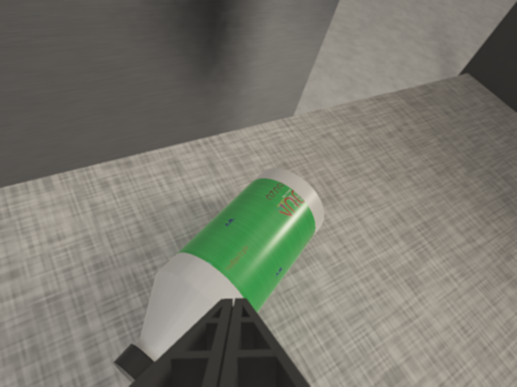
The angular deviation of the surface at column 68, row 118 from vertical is 0°.
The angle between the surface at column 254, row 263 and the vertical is 65°.
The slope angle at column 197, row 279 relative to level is 9°.
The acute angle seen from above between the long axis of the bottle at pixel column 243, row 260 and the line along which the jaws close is 53°.
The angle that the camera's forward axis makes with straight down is 39°.
